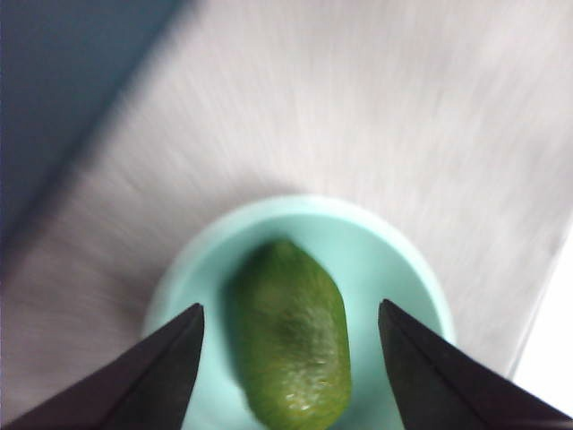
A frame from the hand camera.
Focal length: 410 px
Query: Is it more than 30 centimeters from the camera to the surface at (x=260, y=344)?
Result: no
Query: Checking: how far is the surface at (x=4, y=335) from the surface at (x=105, y=392)? A rough figure will do. Reply in plain English.
Result: Going straight from the surface at (x=4, y=335) to the surface at (x=105, y=392) covers 16 centimeters.
Query: Quick one: depth of the surface at (x=233, y=248)? A rough figure will do. Reply in plain English.
Result: By my estimate, the surface at (x=233, y=248) is 18 centimeters from the camera.
Query: How far is the surface at (x=4, y=335) from me, looking through this camera? A rough figure will do. Reply in plain English.
Result: The surface at (x=4, y=335) sits 19 centimeters from the camera.
Query: The surface at (x=105, y=392) vs the surface at (x=26, y=35), which is nearer the lens? Reply in plain English.
Result: Measured from the camera, the closer of the surface at (x=105, y=392) and the surface at (x=26, y=35) is the surface at (x=105, y=392).
